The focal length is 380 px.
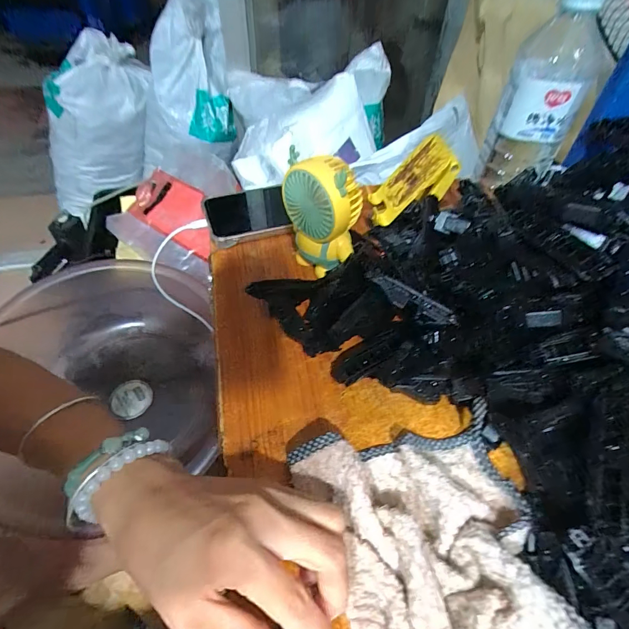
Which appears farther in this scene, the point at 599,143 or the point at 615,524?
the point at 599,143

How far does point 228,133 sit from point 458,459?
1.00 meters

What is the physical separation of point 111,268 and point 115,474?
45.4 centimetres

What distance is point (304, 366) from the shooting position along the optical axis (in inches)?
11.84

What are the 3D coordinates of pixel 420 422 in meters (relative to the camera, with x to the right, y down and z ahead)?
(0.077, 0.079, 0.273)

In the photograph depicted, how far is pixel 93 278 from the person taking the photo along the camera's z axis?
594 mm

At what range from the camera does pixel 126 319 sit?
2.098 ft

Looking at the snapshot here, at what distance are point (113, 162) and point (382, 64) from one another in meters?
0.80

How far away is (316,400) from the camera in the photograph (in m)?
0.28

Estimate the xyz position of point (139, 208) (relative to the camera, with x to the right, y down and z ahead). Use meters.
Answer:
(-0.413, -0.249, 0.890)

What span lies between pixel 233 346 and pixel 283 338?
0.135 feet

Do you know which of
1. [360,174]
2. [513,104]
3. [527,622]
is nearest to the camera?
[527,622]

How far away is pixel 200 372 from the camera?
0.66 metres

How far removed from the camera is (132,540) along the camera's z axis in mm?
185

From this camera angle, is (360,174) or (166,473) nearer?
(166,473)

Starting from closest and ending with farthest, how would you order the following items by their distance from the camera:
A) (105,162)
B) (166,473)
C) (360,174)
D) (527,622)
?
(527,622), (166,473), (360,174), (105,162)

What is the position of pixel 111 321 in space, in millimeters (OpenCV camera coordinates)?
(-344, 13, 638)

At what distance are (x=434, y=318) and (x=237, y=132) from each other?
900 mm

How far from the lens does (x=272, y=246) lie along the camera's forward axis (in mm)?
399

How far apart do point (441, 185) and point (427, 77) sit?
1695 millimetres

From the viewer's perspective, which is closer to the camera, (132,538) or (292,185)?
(132,538)

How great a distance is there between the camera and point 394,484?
0.24 meters

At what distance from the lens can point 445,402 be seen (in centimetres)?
28.3
